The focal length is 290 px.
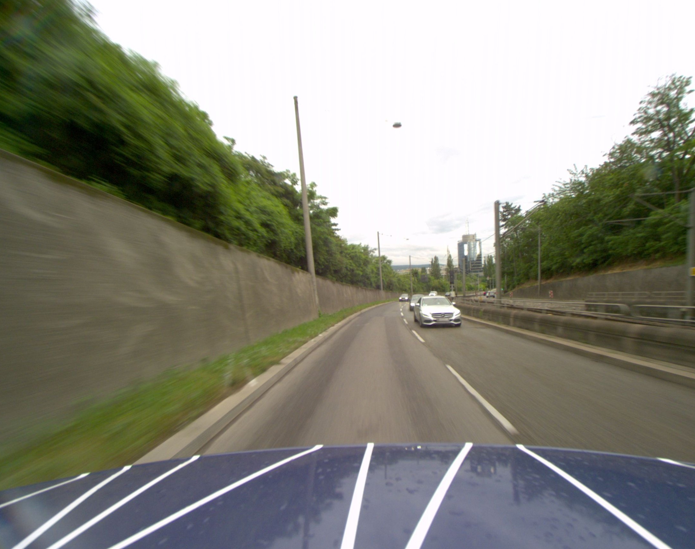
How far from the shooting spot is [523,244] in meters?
50.9

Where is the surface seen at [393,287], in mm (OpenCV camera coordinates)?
(10593, 3026, 64394)

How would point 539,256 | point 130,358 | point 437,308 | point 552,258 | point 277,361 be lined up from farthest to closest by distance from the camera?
point 539,256
point 552,258
point 437,308
point 277,361
point 130,358

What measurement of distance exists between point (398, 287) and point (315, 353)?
62.6 metres

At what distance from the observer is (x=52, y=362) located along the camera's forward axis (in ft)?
10.8

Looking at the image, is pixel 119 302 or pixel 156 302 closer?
pixel 119 302

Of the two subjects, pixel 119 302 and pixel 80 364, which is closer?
pixel 80 364

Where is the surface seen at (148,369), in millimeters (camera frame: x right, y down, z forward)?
(-2917, 1427, 4478)

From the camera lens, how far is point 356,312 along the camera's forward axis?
22528 mm

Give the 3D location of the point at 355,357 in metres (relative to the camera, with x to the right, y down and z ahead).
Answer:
(0.26, 2.22, 7.61)

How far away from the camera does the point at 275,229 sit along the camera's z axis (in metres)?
12.9

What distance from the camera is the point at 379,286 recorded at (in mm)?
55487

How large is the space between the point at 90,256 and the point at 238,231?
649 cm

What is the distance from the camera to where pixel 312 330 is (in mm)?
11554

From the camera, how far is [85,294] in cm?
382

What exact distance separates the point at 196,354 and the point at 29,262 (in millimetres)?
2839

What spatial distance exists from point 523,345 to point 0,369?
409 inches

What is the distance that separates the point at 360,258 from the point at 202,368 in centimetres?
3043

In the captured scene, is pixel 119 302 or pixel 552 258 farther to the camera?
pixel 552 258

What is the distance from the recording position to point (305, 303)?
13805 millimetres

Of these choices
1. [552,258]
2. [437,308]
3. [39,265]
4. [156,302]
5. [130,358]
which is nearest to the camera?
[39,265]

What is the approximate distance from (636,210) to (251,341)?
132 ft

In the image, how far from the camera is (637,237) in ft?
85.8
